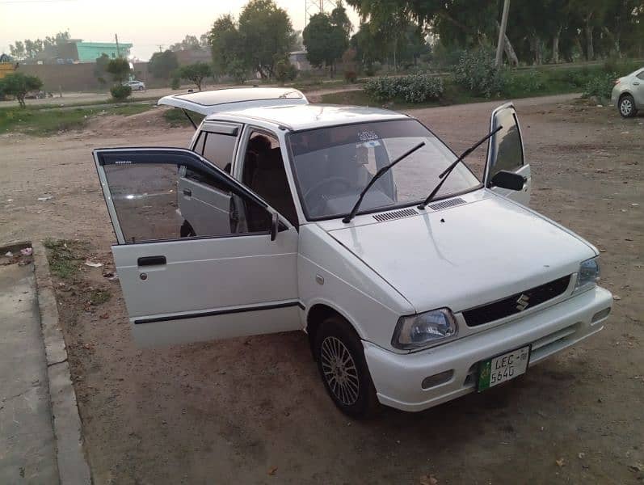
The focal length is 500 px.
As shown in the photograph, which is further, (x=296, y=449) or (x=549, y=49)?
(x=549, y=49)

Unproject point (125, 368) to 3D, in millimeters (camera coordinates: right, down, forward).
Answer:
(-1537, 984, 3881)

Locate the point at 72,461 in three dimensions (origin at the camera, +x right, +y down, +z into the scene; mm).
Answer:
(-1441, 1266, 2861)

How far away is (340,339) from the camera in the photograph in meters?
2.89

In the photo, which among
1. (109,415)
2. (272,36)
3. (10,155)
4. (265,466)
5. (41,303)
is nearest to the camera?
(265,466)

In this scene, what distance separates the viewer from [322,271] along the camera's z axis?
2.94 m

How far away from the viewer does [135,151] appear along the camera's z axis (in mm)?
3082

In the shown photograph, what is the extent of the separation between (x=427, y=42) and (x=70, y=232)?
73.1 m

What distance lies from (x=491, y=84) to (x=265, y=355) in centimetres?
2379

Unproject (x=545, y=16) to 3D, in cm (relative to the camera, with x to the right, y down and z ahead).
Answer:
(1756, -1778, 3903)

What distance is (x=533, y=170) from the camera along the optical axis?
9.18 meters

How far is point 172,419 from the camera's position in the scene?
10.7 ft

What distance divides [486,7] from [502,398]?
122ft

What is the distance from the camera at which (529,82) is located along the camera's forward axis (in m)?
25.3

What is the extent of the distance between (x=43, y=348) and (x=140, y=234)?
1850 millimetres

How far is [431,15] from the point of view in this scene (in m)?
36.2

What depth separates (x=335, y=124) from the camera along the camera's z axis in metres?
3.63

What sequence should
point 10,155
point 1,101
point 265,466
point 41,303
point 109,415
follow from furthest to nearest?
point 1,101, point 10,155, point 41,303, point 109,415, point 265,466

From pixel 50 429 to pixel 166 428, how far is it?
2.54 ft

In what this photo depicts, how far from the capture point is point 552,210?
6.78m

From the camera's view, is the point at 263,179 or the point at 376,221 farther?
the point at 263,179

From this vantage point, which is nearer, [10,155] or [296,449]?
[296,449]

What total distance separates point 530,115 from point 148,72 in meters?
72.7
